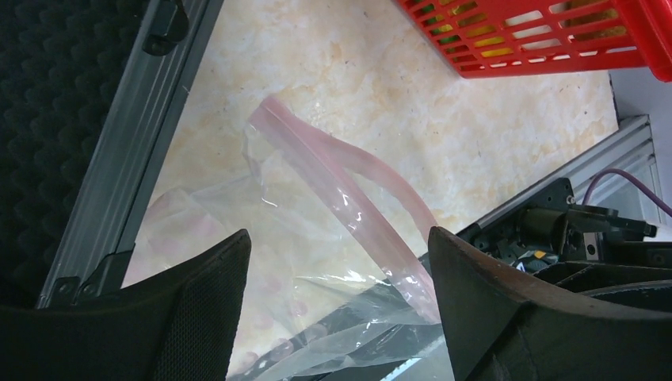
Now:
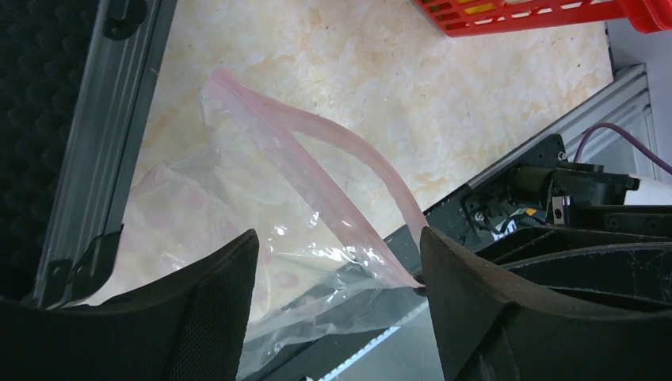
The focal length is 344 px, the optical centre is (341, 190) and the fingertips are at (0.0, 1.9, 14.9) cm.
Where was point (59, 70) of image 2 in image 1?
[89, 83]
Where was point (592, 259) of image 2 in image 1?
[645, 295]
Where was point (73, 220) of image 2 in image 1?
[87, 235]
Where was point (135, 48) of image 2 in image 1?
[171, 65]
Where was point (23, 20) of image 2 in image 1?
[59, 34]
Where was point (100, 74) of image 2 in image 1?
[134, 87]
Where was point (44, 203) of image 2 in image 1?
[56, 217]
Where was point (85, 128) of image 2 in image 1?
[113, 140]
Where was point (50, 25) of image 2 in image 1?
[86, 40]
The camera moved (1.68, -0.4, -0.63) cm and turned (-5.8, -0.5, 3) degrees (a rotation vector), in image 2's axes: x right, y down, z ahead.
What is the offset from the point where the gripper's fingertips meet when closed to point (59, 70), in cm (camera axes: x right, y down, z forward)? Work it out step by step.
Match in image 1: (89, 83)
Lens distortion: small, but the point shifts too little to triangulate reliably
Depth ≈ 19.9 cm
Right of the camera ≈ -16.6 cm
Down from the camera ≈ -7.1 cm
Offset = (right, down, depth) - fingertips = (-16.6, -7.1, 19.9) - (0.0, 1.9, 14.9) = (-16.6, -9.0, 5.0) cm
Between the fingers? no
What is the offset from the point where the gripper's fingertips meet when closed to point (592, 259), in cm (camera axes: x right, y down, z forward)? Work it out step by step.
Match in image 1: (645, 295)
Lens distortion: small
Corrected for the turn = (645, 295) rotated by (5.8, 0.5, -3) degrees = (647, 243)
Disparity in x = 647 - 592 = 55 px
Pixels from centre = 647 - 341 = 306 px
Depth = (focal length · move right - pixels from centre · move ahead) / disparity = (344 · 1.68 - 306 · (-0.63)) / 55 = (577.92 - (-192.78)) / 55 = 770.7 / 55 = 14.0 cm
Right of the camera ≈ 10.4 cm
Down from the camera ≈ 2.9 cm
Offset = (right, down, depth) - fingertips = (10.4, 2.9, 14.0) - (0.0, 1.9, 14.9) = (10.4, 1.0, -0.9) cm
Between the fingers? no
